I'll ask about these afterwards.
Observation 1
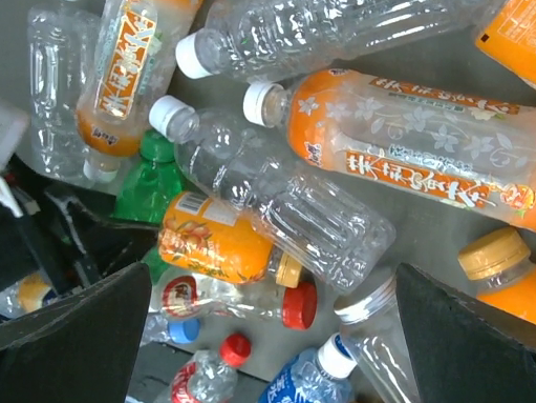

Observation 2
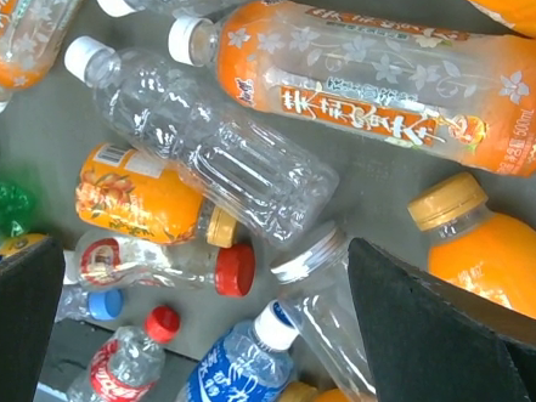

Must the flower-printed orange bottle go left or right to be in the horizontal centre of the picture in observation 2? left
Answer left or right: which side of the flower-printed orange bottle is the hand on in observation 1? left
